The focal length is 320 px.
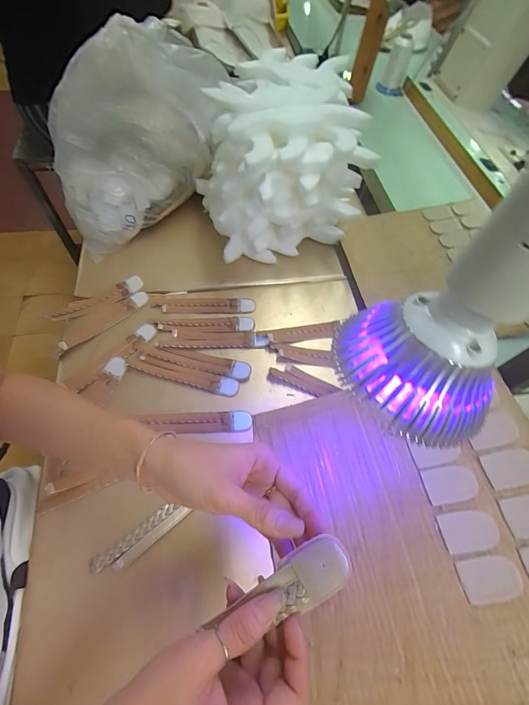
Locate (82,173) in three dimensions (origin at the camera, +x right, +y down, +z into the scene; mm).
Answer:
(-270, -266, 476)

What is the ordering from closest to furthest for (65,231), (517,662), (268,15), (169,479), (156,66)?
1. (169,479)
2. (517,662)
3. (156,66)
4. (268,15)
5. (65,231)

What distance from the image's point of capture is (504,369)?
36.7 cm

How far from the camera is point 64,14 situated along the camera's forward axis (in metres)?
0.727

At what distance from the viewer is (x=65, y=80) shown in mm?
420

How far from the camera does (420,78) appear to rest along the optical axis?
771 mm

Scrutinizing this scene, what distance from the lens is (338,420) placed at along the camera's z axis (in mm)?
379

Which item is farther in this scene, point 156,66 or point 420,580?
point 156,66

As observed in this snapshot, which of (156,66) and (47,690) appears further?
(156,66)

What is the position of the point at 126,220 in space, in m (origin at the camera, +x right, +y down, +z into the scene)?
(-0.220, -0.210, 0.509)

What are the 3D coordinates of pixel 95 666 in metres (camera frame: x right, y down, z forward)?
(-0.152, 0.283, 0.288)

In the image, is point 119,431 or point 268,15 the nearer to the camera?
point 119,431

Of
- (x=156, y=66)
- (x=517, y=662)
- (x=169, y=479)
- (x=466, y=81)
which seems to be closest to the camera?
(x=169, y=479)

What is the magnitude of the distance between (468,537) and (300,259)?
0.444 m

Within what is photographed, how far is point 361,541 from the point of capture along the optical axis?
0.322 m

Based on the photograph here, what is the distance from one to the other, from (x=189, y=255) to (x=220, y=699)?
52.9 centimetres

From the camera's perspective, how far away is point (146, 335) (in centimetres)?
45.7

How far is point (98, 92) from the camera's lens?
1.436 feet

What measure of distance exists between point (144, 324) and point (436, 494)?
0.416 metres

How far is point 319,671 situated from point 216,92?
686 mm

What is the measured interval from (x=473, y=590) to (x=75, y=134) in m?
0.704

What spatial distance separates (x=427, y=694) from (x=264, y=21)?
1054 millimetres

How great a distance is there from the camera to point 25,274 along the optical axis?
1303 mm
